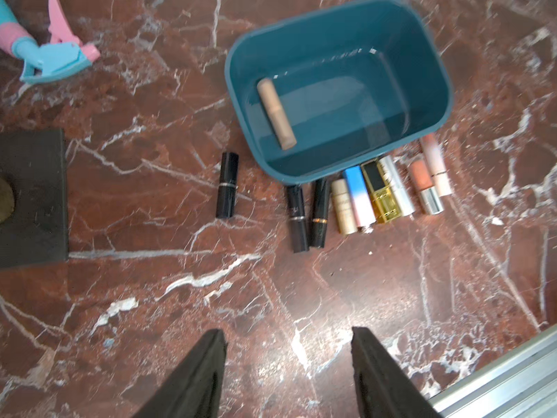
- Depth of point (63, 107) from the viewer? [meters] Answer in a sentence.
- The camera sees point (63, 107) at a depth of 0.291 m.
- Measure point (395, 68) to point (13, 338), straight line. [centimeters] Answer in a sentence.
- Measured point to point, point (395, 68) and point (13, 338) are 54.7 cm apart.
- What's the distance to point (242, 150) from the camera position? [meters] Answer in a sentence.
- Point (242, 150) sits 0.302 m from the camera.
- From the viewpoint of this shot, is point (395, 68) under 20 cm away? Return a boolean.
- False
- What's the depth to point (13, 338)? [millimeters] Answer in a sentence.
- From the lens, point (13, 338) is about 257 mm away.
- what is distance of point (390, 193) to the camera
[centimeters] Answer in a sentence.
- The range from the camera to point (390, 193) is 28.8 cm.
